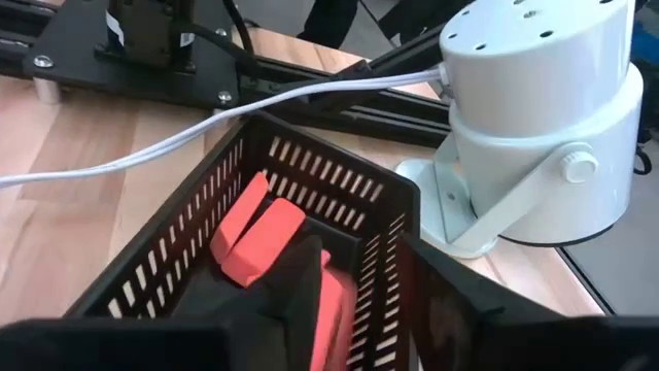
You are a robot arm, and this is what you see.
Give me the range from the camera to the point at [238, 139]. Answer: 7.4 in
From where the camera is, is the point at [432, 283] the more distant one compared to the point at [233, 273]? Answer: nope
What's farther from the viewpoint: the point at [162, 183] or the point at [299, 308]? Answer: the point at [162, 183]
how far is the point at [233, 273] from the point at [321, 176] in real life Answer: 3.0 in
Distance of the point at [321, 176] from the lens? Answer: 8.2 in
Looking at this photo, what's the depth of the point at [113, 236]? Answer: 6.3 in
